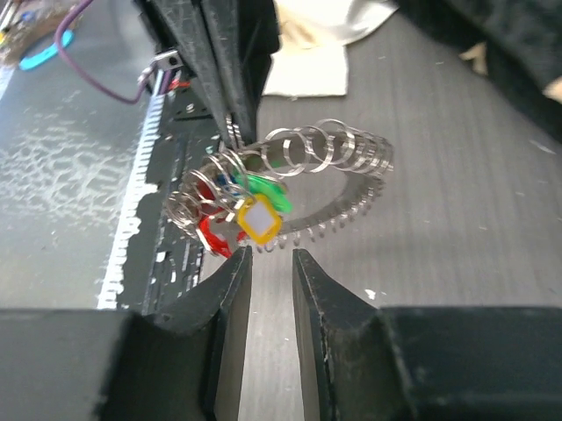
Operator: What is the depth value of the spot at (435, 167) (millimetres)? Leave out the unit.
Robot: 385
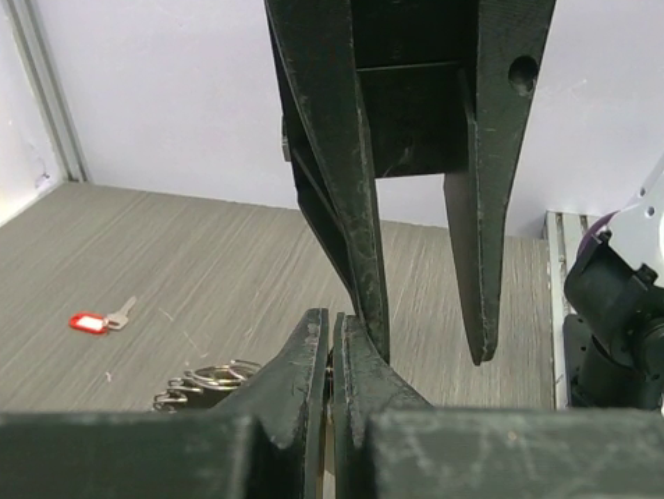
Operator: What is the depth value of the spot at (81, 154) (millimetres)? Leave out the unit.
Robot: 873
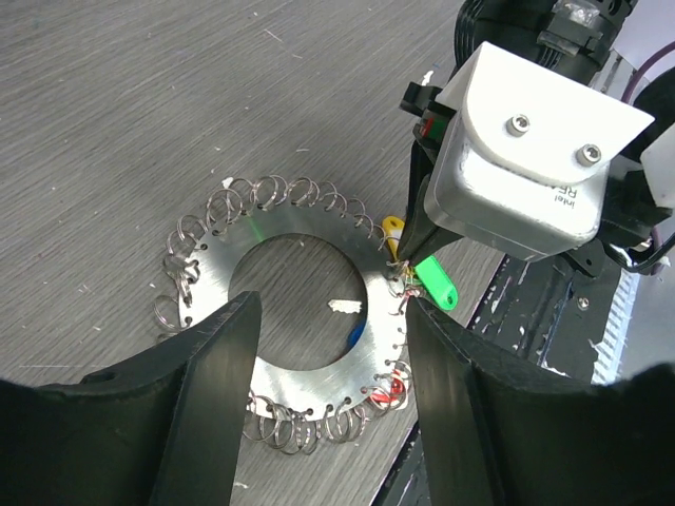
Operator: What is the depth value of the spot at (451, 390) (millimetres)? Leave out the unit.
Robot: 89
